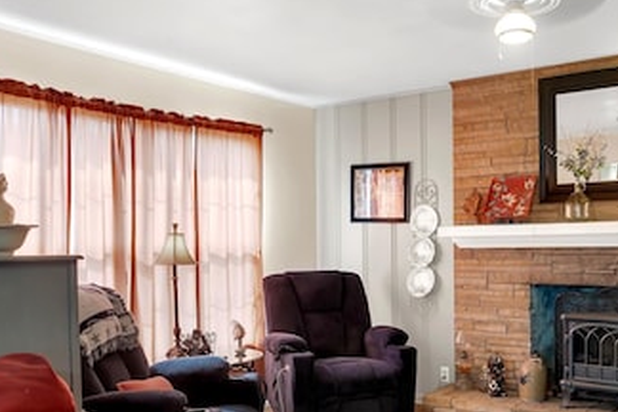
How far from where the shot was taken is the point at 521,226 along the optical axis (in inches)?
168

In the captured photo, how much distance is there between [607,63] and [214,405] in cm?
327

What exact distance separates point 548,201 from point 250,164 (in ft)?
7.45

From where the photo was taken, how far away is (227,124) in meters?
5.00

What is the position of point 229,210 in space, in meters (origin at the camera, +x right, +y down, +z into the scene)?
(-0.58, 0.05, 5.02)

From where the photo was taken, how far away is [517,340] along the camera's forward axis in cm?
447

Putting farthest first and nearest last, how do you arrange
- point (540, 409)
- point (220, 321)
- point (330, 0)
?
point (220, 321), point (540, 409), point (330, 0)

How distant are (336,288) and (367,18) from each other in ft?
6.92

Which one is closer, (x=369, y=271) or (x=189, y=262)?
(x=189, y=262)

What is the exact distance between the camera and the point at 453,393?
449 cm

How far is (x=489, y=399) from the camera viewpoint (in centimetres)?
433

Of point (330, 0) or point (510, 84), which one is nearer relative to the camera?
point (330, 0)

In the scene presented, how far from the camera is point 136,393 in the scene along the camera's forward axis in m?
2.85

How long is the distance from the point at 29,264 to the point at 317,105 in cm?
383

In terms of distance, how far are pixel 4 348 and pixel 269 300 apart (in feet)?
8.44

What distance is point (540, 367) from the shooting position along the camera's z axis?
421 centimetres

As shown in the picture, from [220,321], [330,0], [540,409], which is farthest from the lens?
[220,321]

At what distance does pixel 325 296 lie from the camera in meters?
4.88

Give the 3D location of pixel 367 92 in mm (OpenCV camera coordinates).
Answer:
(486, -901, 5323)

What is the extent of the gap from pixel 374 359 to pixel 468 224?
1218mm

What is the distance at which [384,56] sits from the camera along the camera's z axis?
431cm

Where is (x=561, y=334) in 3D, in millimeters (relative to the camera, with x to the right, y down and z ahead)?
(1772, 899, 4309)

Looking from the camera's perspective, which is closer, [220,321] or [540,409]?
[540,409]
